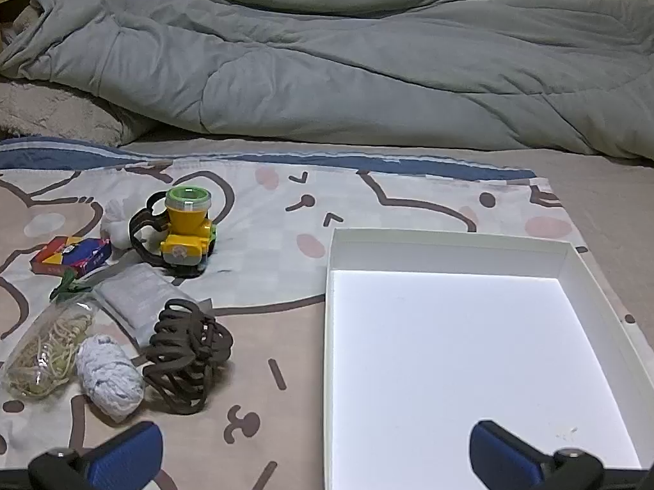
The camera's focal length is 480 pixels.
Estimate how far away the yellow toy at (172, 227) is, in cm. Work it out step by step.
Real span ≈ 9.3 cm
Opposite edges: (172, 187), (172, 272)
Apparent span = 272 - 187 = 85 px
Depth = focal length · real span / apparent span = 480 · 9.3 / 85 = 52.5 cm
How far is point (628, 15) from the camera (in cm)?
85.6
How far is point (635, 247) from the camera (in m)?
0.583
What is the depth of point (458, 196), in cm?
62.3
